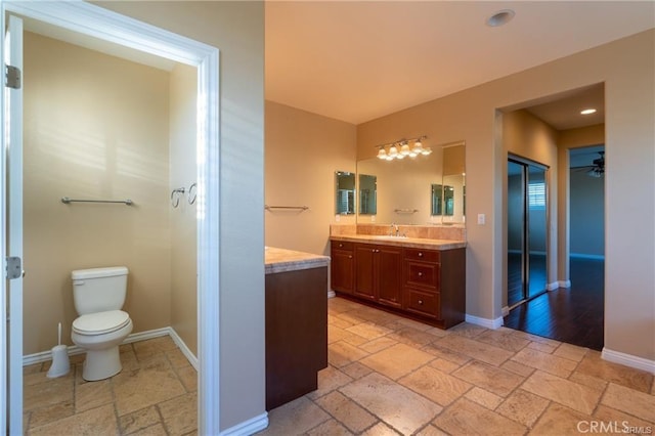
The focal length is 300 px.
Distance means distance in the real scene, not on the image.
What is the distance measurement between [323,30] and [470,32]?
3.78 ft

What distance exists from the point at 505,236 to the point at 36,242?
474 cm

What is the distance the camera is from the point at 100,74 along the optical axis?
275cm

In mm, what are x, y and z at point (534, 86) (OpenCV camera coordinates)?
(2035, -1292, 2982)

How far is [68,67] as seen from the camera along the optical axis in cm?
259

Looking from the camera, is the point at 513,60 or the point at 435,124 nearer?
the point at 513,60

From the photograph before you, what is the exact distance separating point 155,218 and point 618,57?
435 cm

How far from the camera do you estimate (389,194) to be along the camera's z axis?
4.61 metres

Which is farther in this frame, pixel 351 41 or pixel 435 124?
pixel 435 124

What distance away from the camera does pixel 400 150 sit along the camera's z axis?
420 centimetres

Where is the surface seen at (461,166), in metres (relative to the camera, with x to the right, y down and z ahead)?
(1.59, -0.61, 3.61)

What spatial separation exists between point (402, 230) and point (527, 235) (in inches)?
71.2

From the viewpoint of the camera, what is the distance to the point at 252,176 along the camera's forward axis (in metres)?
1.70

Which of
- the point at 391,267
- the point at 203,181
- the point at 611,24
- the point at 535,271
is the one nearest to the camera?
the point at 203,181

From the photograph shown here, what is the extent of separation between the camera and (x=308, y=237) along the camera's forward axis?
432cm

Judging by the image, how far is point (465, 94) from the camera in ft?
11.4

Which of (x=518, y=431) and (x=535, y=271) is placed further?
(x=535, y=271)

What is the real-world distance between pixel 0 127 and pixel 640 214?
12.9 ft

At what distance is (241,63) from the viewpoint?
1652 mm

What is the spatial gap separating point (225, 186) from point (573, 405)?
255cm

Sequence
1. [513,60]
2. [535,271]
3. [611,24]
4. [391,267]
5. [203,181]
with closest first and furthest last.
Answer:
[203,181], [611,24], [513,60], [391,267], [535,271]

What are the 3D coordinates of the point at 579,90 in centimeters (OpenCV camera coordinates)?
(231, -117, 279)

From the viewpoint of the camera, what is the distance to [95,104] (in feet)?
8.89
